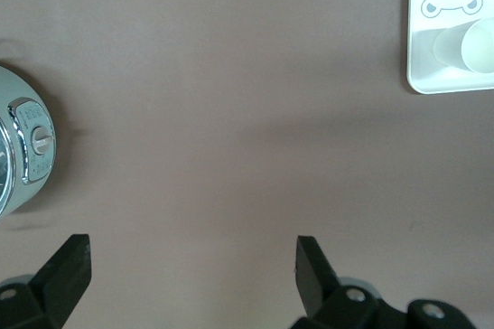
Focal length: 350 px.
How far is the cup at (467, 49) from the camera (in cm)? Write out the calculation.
Actual size: about 6.5 cm
Endpoints: (467, 23), (467, 70)
Size in the image = 70 - 23 = 47 px
Depth = focal length * actual size / size in the image = 350 * 6.5 / 47 = 48.4 cm
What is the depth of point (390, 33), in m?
0.55
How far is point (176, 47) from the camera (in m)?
0.55
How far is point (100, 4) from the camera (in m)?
0.54
